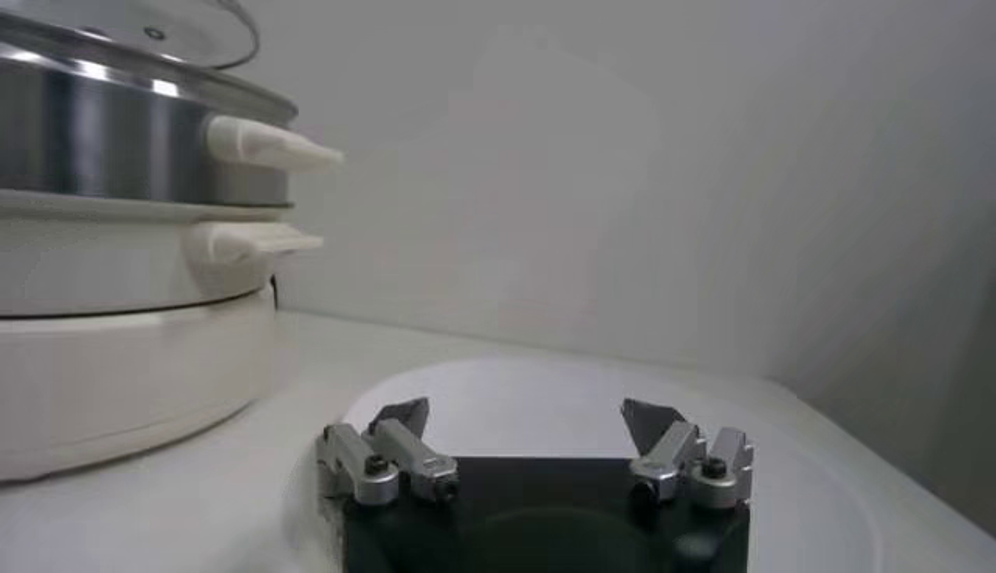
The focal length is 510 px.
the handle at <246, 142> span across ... 2.3 cm
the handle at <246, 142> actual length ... 8.2 cm
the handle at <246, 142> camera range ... 28.3 cm
